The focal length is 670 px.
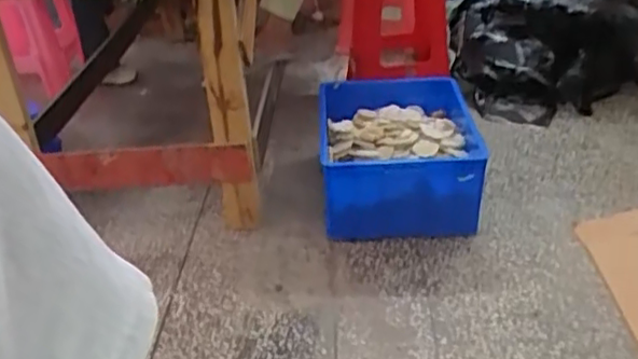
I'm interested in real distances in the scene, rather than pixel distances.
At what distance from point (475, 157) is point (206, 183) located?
66.4cm

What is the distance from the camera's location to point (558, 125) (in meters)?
2.19

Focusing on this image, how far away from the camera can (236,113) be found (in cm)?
155.2

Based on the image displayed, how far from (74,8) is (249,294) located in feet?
5.03

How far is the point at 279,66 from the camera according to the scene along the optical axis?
2139 millimetres

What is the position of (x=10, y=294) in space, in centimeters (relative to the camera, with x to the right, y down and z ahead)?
(-9.1, 3.4, 19.6)

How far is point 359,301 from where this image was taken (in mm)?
1472

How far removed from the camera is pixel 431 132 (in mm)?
1763

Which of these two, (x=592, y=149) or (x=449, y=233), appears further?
(x=592, y=149)

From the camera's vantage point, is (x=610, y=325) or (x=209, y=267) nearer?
(x=610, y=325)

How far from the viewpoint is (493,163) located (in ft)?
6.47

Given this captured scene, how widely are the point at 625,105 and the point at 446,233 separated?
3.004 ft

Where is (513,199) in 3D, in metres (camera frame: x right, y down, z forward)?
(0.521, 0.055, 1.819)

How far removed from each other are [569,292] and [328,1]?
67.29 inches

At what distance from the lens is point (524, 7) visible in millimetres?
2338

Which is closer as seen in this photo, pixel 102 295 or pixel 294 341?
pixel 102 295

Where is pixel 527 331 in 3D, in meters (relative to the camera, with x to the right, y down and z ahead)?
(0.424, 0.309, 1.376)

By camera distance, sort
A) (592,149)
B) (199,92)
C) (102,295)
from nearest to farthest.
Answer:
(102,295) < (592,149) < (199,92)

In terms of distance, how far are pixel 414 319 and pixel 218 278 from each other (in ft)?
1.49

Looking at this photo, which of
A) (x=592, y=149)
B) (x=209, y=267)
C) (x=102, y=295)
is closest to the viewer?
(x=102, y=295)

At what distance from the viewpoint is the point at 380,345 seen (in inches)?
53.56

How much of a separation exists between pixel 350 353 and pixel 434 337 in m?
0.18

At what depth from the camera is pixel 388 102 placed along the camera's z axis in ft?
6.51
